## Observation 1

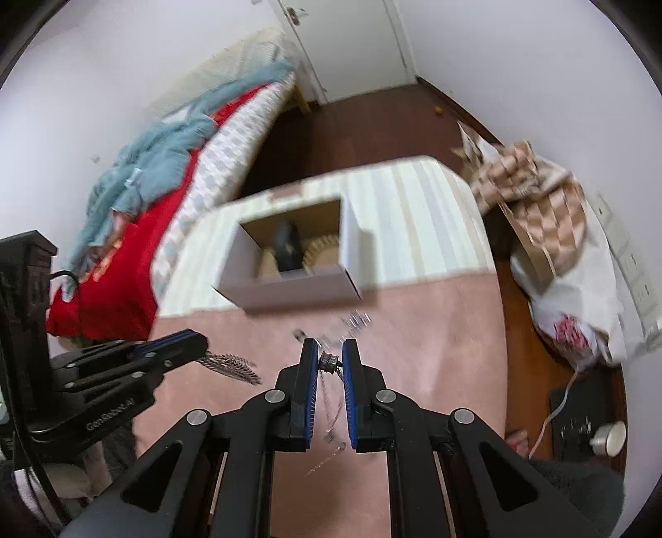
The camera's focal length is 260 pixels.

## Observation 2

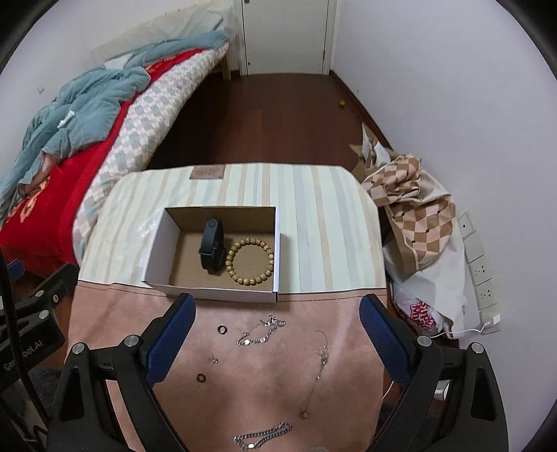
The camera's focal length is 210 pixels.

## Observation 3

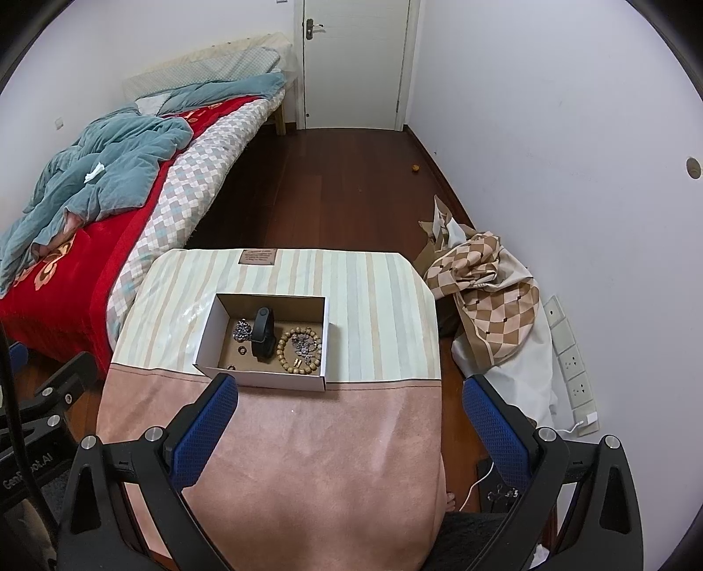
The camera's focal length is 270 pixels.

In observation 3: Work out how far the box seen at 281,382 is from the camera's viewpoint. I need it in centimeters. ~35.0 cm
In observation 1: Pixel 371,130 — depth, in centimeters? ~143.2 cm
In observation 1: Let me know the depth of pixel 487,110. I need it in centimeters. ~88.2 cm
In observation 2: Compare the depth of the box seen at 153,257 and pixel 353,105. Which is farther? pixel 353,105
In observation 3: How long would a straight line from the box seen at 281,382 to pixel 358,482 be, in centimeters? ~17.6 cm
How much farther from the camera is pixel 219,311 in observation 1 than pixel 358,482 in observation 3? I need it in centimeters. 8.4 cm
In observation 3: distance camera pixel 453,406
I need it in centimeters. ~79.3 cm
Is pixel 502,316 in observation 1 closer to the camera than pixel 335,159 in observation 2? yes
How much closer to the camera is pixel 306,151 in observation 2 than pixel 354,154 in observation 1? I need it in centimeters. 17.9 cm
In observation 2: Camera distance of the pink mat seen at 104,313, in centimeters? ~27.7 cm
